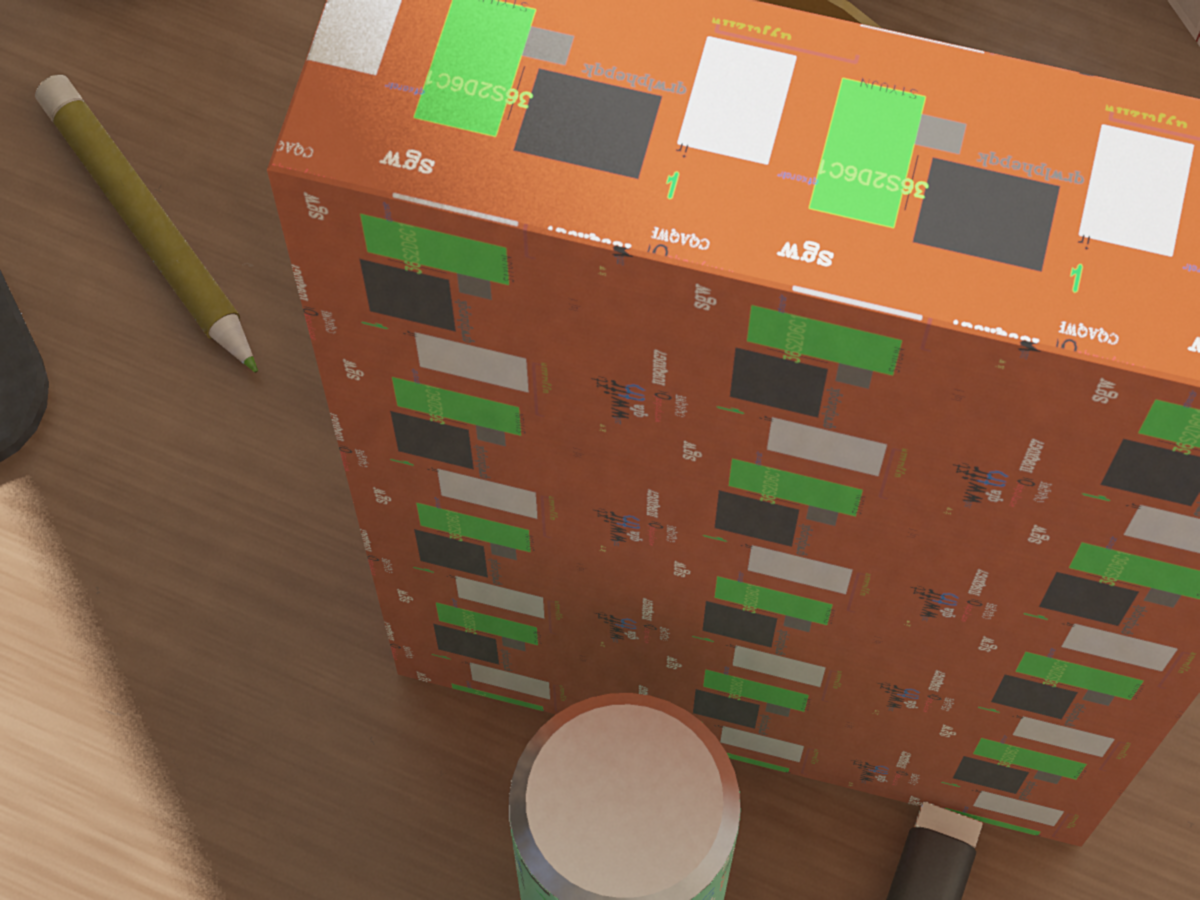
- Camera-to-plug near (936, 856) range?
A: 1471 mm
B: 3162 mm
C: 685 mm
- C
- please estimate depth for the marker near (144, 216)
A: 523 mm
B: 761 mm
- B
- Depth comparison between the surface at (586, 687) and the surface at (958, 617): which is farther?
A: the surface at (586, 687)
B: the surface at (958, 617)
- A
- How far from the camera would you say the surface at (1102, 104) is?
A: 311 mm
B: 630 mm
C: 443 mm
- C
